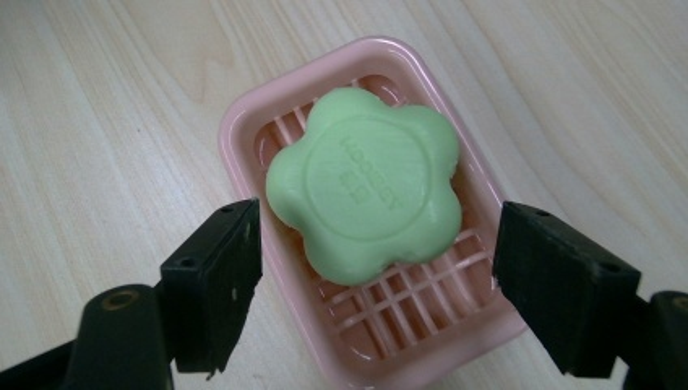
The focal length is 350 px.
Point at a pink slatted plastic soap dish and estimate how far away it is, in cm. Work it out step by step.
Location: (395, 329)
Opposite edges: (303, 67), (453, 367)
Span in the image = √((453 - 303)² + (367 - 67)²) = 335 px
Real span ≈ 12.1 cm
Distance = focal length · real span / span in the image = 350 · 12.1 / 335 = 12.6 cm
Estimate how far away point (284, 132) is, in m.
0.140
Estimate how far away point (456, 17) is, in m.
0.170
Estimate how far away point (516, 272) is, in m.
0.087
